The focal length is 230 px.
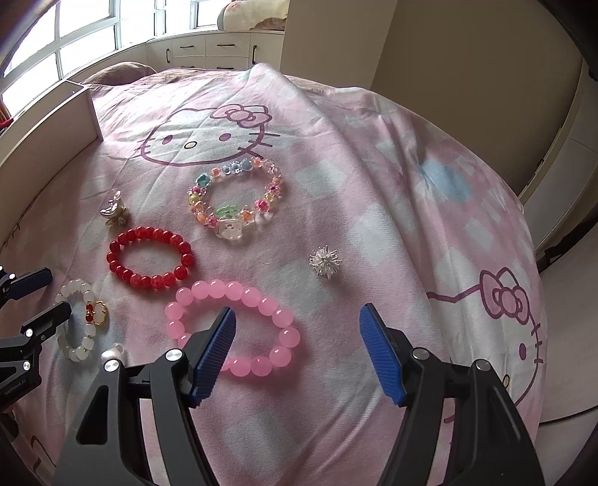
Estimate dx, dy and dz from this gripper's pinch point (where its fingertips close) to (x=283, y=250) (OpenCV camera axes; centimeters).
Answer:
(-1.1, -3.5, 2.6)

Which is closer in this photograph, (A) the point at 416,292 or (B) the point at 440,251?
(A) the point at 416,292

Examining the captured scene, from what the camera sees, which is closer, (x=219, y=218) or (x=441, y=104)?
(x=219, y=218)

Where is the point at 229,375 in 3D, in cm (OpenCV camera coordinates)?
(-4.0, 7.3, 11.3)

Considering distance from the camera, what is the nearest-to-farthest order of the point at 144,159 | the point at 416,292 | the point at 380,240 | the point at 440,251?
the point at 416,292 < the point at 380,240 < the point at 440,251 < the point at 144,159

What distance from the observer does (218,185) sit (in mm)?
177

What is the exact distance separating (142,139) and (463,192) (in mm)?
402

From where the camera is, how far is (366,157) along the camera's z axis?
218mm

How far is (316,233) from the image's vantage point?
163 millimetres

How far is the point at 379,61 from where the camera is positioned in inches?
22.94

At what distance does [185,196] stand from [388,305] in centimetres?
17.5

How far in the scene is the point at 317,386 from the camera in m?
0.113

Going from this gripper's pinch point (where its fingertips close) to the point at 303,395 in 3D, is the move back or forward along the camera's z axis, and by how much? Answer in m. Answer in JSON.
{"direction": "back", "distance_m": 0.019}

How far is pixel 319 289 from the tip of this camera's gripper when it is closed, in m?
0.021

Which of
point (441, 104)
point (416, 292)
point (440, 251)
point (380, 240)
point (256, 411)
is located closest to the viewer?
point (256, 411)

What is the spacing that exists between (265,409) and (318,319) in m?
0.063

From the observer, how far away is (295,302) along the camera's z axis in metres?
0.138

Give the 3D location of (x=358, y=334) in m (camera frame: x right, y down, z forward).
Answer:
(0.037, 0.052, 0.130)

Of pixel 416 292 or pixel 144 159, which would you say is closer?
pixel 416 292

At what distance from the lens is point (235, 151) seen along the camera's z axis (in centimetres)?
19.9

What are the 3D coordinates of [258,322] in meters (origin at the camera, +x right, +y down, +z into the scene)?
(-0.024, 0.044, 0.131)

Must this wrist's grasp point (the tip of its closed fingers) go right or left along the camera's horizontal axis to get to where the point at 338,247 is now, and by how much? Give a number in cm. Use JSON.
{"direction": "right", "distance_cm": 2.6}

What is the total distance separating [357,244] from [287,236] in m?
0.049

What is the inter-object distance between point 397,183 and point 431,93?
0.791m

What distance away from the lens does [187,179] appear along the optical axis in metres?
0.181

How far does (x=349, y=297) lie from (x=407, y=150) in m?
0.219

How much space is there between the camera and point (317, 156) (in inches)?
7.83
